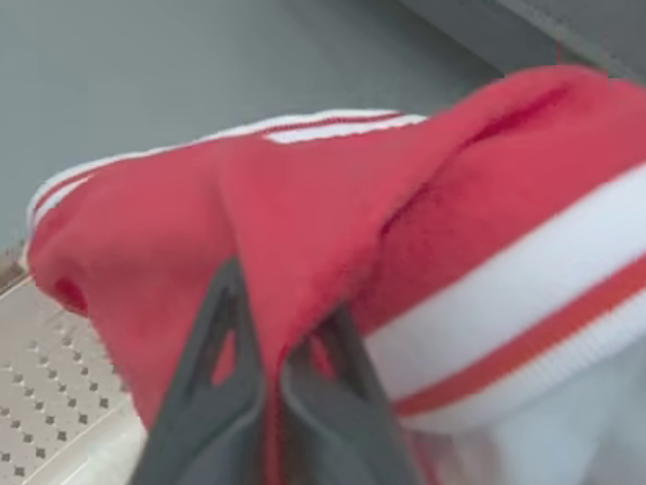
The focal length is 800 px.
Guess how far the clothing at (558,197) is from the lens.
Around 10.2 cm
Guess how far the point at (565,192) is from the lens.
Around 10.3 cm
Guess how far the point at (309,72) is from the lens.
Around 53.1 cm
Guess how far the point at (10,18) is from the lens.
Around 53.7 cm
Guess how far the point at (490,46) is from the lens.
Around 45.4 cm
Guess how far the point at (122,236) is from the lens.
Around 12.8 cm
